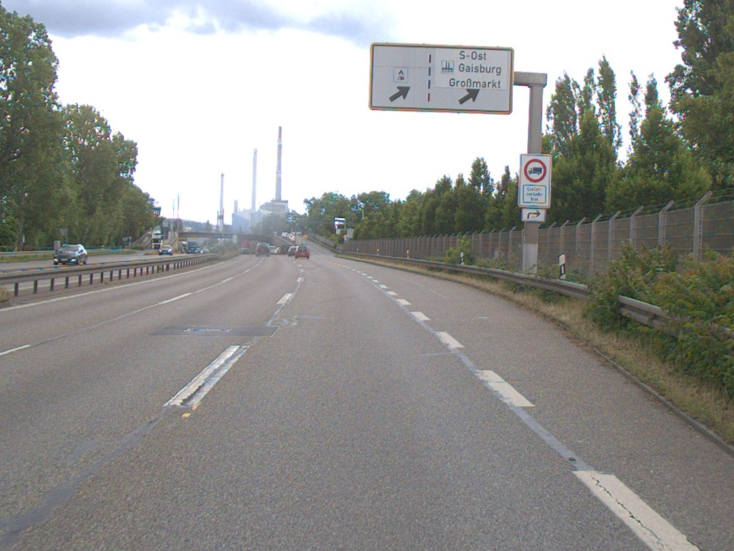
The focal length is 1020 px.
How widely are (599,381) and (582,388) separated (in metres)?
0.62

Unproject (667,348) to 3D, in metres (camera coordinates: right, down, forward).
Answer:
(3.73, 0.87, 12.55)

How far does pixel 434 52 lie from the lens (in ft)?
104

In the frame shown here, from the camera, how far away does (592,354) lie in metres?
14.7

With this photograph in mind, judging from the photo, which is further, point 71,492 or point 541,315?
point 541,315

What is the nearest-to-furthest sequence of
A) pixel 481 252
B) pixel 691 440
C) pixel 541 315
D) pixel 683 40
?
pixel 691 440
pixel 541 315
pixel 481 252
pixel 683 40

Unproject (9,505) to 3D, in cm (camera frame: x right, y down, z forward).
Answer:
(-213, 130, 615)

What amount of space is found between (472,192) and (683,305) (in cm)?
5356

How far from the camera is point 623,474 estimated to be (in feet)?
22.7

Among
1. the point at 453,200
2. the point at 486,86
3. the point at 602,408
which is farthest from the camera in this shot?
the point at 453,200

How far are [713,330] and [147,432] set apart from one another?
5582 mm

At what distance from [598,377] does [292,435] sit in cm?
513

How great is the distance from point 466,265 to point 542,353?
33906 millimetres

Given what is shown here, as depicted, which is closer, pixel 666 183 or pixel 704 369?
pixel 704 369

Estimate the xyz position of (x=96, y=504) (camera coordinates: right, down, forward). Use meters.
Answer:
(-1.60, 1.29, 6.11)

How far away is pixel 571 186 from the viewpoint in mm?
40825

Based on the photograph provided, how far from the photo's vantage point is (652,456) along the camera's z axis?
755 centimetres

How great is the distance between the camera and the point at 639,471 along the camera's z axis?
7.01 meters

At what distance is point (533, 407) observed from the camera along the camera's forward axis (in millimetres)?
9741

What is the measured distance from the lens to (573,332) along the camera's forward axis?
18.2 metres

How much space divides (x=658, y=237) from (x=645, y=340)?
4.48 meters

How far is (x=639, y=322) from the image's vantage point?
1515 centimetres

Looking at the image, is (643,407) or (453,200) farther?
(453,200)
